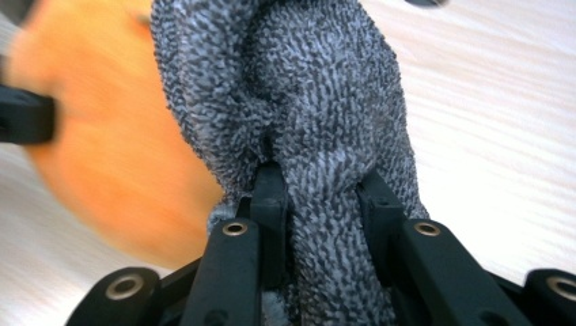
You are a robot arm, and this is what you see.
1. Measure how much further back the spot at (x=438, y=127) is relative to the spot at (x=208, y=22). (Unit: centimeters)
14.0 cm.
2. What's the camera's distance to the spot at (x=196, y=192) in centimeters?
9.8 cm.
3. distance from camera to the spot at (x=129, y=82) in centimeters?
9.7 cm.
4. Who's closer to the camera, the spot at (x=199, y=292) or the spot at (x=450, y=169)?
The spot at (x=199, y=292).
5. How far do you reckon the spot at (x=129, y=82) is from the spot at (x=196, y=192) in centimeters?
4.3 cm.
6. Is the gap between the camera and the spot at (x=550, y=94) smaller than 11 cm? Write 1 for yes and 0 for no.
0
